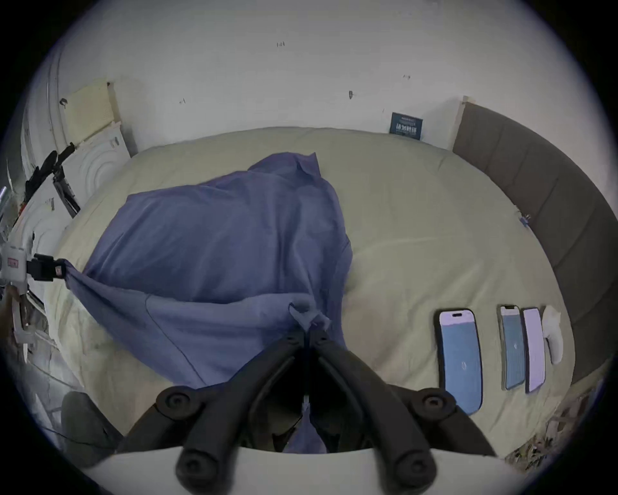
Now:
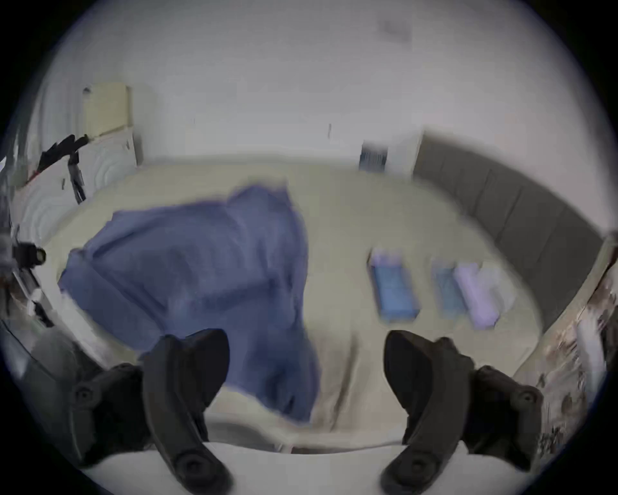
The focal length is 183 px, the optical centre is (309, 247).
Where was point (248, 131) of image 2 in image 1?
[248, 103]
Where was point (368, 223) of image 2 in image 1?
[425, 248]
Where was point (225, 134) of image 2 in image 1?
[221, 110]
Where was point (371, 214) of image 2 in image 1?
[426, 226]
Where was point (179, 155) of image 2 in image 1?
[173, 141]
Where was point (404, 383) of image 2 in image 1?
on the gripper
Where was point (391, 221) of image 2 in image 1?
[452, 239]
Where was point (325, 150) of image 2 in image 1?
[346, 119]
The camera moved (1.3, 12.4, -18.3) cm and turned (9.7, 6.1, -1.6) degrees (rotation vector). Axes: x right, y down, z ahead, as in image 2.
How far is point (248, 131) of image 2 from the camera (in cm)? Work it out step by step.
Same point in image 1: (248, 103)
Lens distortion: too large to triangulate
Depth by eye ≈ 99.9 cm
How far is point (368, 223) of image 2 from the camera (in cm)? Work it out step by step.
Same point in image 1: (425, 248)
Lens distortion: too large to triangulate
Depth by eye ≈ 48.4 cm
